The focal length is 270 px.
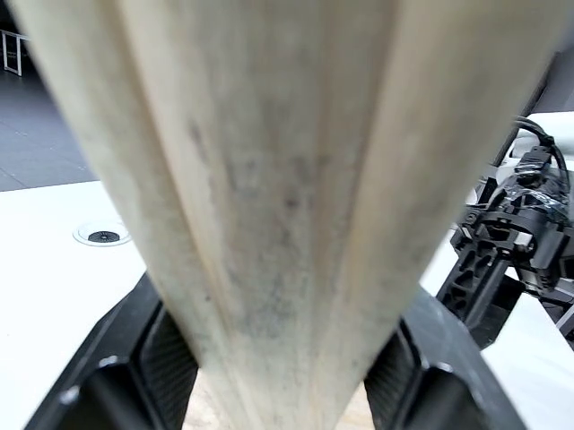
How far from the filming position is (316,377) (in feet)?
0.212

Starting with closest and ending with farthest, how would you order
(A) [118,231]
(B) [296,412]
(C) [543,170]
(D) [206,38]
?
(D) [206,38] < (B) [296,412] < (C) [543,170] < (A) [118,231]

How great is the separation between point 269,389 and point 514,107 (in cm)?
7.3

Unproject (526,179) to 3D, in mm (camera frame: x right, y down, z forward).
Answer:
(161, -34, 183)

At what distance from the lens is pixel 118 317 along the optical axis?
0.057 meters

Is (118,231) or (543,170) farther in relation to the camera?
(118,231)

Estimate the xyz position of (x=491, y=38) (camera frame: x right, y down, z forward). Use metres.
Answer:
(0.022, -0.020, 0.029)

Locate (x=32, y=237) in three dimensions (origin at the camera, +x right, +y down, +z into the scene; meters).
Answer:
(-0.262, 0.009, 0.278)

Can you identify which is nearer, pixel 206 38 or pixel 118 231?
pixel 206 38

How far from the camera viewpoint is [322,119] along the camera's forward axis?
32 millimetres

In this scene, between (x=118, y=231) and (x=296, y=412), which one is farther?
(x=118, y=231)

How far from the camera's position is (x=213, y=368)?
0.068m

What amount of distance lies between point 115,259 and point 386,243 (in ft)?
1.035

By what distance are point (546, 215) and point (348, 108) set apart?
0.203 meters

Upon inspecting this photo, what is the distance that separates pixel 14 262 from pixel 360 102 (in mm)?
337

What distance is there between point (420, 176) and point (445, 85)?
0.42 inches

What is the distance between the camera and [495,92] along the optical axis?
31mm

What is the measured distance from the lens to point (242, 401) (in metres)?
0.074

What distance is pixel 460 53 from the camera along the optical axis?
2.9 cm

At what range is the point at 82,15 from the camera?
0.094 ft

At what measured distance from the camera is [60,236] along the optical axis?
0.961 feet

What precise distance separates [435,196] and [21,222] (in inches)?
15.79

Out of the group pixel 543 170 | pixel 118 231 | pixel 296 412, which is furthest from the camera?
pixel 118 231
